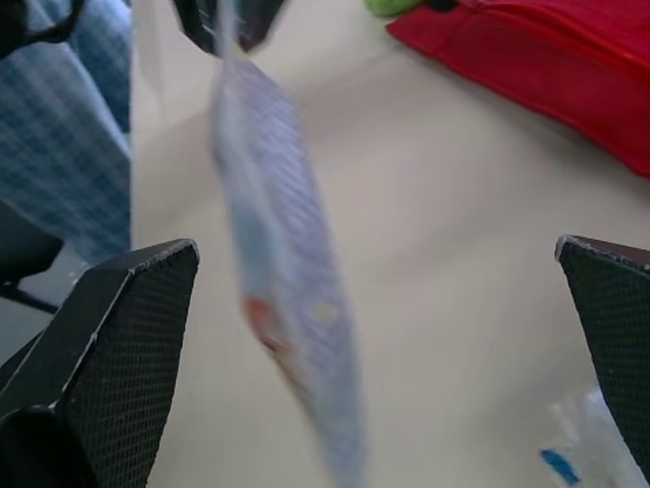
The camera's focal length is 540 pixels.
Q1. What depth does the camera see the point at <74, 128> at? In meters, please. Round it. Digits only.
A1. 0.69

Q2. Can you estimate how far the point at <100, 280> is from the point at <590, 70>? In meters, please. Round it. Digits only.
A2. 0.24

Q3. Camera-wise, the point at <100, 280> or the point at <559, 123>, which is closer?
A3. point at <100, 280>

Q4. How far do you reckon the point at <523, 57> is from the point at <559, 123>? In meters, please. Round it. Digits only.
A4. 0.04

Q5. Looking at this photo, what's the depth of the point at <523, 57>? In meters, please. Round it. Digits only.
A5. 0.26

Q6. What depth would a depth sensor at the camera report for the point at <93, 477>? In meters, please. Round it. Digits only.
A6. 0.06

